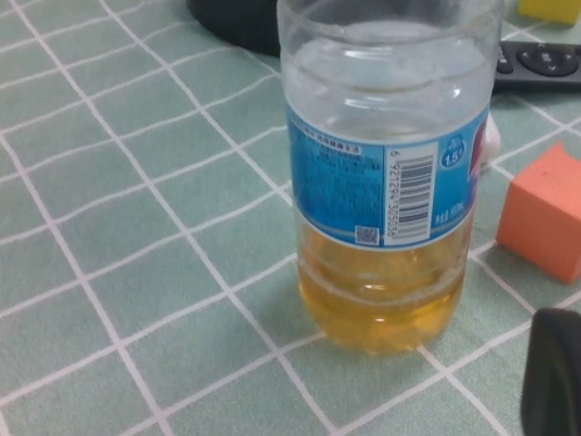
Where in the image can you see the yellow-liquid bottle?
(383, 145)

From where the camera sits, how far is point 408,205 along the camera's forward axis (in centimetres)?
22.4

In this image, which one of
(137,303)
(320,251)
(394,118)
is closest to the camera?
(394,118)

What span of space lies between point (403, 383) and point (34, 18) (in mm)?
327

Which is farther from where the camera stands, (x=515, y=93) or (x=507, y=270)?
(x=515, y=93)

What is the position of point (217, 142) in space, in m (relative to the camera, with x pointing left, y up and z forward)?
(0.036, 0.037, 0.373)

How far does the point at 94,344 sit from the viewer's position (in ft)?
0.953

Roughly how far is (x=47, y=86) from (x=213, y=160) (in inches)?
4.51

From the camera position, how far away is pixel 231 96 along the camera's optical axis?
0.400 metres

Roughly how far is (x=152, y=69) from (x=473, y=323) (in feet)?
0.757

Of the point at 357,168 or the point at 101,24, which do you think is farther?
the point at 101,24

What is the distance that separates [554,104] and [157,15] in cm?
23.7

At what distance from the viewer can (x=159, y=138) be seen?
377mm

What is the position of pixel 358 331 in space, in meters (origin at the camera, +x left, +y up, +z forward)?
(-0.024, -0.040, 0.271)

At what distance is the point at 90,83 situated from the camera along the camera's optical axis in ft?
1.352

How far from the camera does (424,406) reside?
26.6 centimetres

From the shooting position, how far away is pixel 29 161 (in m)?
0.368

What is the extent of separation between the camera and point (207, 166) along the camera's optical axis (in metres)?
0.361
